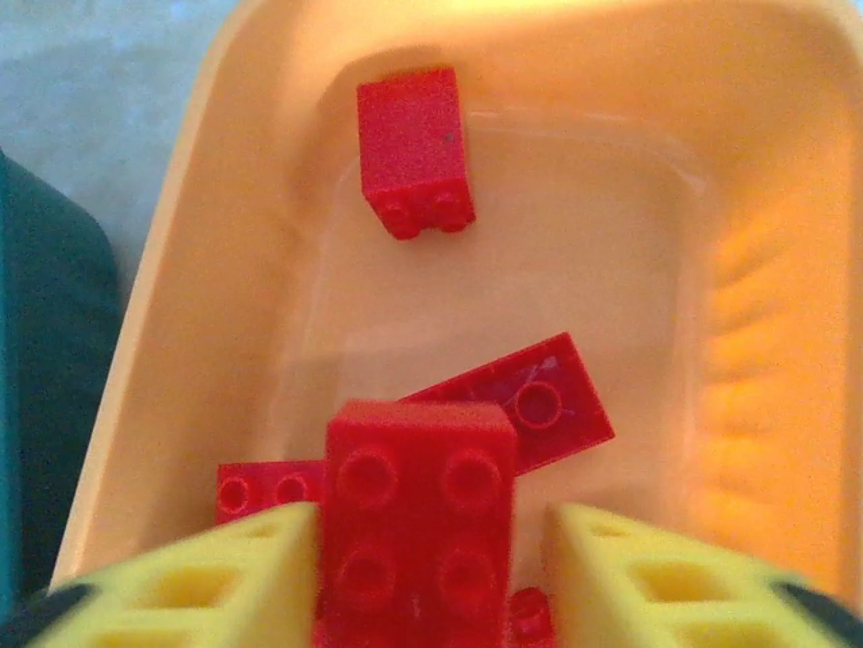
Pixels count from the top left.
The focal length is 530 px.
Which side of the frame should the arm head for if it wants to avoid the orange tub at column 755, row 338: left or right?
[a] left
[b] right
Answer: a
Would shoving the orange tub at column 755, row 338 rightward bring it closer to the middle of the picture?
[a] no
[b] yes
Answer: a
